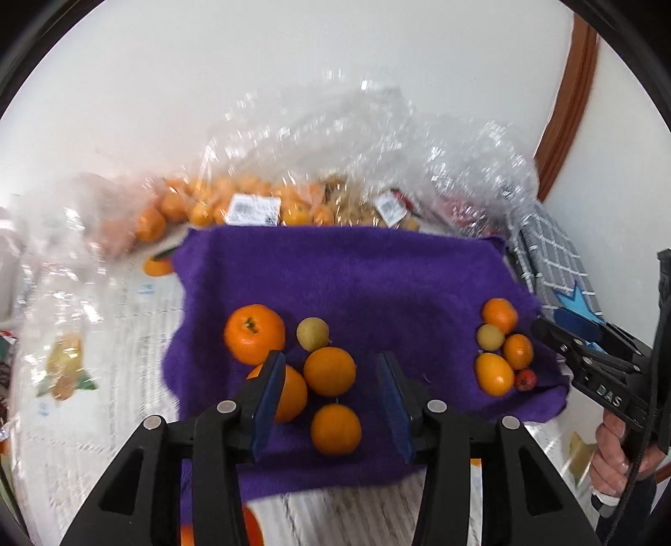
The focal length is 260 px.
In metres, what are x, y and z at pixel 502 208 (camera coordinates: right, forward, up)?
(0.237, 0.288, 0.115)

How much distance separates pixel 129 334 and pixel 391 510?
24.4cm

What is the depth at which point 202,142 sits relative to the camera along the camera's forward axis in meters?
0.257

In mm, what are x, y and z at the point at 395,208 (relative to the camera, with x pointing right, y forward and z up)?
(76, 290, 98)

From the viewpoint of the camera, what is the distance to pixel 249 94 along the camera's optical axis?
213 mm

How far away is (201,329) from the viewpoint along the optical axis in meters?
0.157

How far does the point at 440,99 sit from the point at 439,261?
0.928 feet

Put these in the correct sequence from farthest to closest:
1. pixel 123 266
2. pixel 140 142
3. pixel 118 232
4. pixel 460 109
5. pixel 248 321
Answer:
pixel 460 109
pixel 140 142
pixel 123 266
pixel 118 232
pixel 248 321

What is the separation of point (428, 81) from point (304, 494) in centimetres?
50.5

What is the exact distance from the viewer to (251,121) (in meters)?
0.239

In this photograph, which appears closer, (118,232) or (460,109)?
(118,232)

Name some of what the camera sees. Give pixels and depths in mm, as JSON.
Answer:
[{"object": "plastic fruit bags", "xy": [335, 168], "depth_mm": 294}]

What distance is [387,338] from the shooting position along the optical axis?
209 millimetres

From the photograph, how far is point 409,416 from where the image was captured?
71 mm

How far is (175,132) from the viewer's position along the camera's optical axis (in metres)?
0.243

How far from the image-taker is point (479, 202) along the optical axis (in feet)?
0.976

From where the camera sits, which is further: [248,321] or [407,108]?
[407,108]

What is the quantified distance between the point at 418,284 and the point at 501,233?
0.184m
